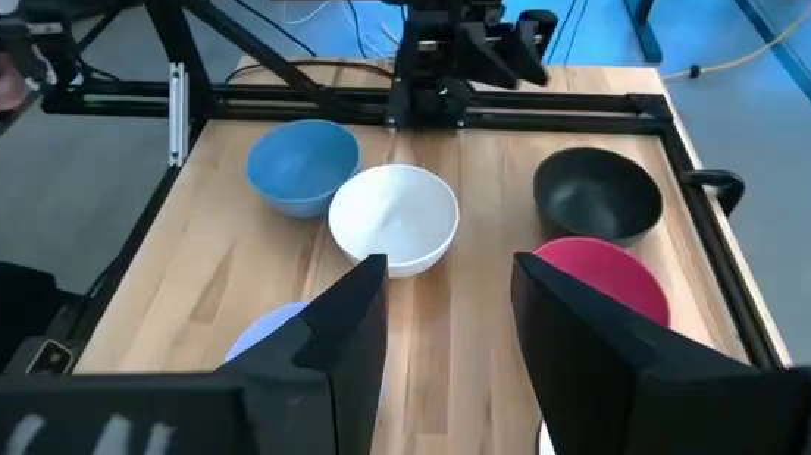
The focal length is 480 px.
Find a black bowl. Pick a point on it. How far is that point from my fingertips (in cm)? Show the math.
Where the fingertips would meet: pixel (455, 274), depth: about 10.9 cm
Black bowl: pixel (598, 197), depth: about 62.4 cm
Forward = object depth - fingertip depth = 62.4 - 10.9 = 51.5 cm
Right of the fingertips: about 23.8 cm
Down from the fingertips: about -1.3 cm
Straight-line distance = sqrt(forward^2 + right^2 + down^2) = sqrt(51.5^2 + 23.8^2 + (-1.3)^2) = 56.7 cm
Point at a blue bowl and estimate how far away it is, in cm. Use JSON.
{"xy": [304, 159], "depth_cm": 67.3}
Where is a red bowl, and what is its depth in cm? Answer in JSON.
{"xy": [585, 257], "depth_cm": 53.6}
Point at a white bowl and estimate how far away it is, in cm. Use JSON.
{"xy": [393, 210], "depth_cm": 61.2}
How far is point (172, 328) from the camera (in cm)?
53.8
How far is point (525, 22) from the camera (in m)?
0.501
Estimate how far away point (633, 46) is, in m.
2.613
